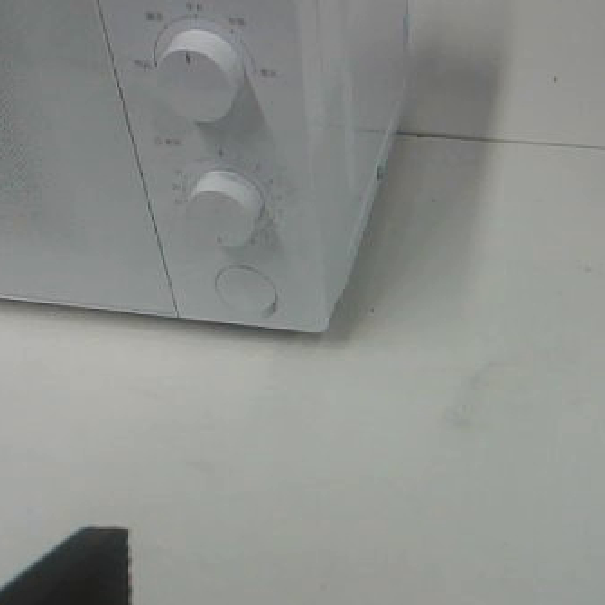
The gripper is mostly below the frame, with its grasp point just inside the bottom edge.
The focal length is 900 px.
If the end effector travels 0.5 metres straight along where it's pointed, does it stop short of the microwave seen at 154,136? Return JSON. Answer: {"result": false}
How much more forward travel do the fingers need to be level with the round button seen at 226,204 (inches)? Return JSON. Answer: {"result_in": 13.9}
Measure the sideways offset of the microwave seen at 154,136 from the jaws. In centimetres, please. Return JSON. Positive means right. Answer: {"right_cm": -11.0}
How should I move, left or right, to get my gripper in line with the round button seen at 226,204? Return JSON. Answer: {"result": "left"}
